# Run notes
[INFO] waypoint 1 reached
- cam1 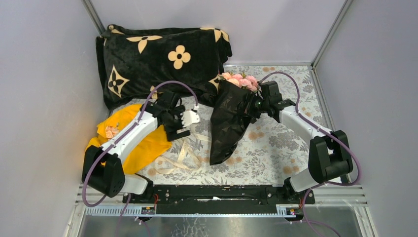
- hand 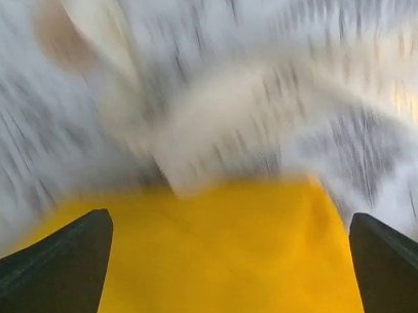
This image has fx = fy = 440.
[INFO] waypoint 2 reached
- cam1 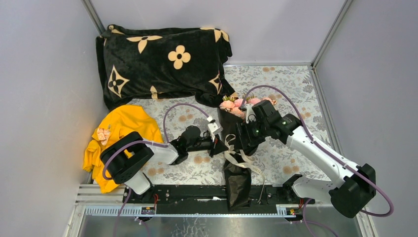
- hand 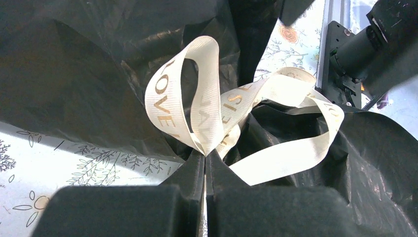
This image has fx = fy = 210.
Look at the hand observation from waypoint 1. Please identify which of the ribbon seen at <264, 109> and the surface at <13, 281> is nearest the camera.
The surface at <13, 281>
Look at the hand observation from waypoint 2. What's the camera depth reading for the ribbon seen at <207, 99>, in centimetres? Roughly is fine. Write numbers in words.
Eleven centimetres
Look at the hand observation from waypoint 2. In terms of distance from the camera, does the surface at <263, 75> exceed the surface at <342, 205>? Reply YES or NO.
YES
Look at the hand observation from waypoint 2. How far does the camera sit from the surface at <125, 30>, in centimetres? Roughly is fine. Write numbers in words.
Eleven centimetres
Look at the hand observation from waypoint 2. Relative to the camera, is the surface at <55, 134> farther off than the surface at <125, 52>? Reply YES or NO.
YES
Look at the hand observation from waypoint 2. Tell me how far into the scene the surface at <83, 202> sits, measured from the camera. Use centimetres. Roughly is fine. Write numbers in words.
Three centimetres
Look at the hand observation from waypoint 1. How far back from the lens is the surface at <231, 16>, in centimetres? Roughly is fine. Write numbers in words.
Twenty-one centimetres
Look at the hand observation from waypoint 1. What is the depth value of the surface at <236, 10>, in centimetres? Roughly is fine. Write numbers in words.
Twenty-one centimetres
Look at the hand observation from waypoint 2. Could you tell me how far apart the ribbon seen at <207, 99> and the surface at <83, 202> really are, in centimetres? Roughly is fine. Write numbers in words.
Nine centimetres
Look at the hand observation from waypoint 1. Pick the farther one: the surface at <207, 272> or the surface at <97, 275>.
The surface at <207, 272>
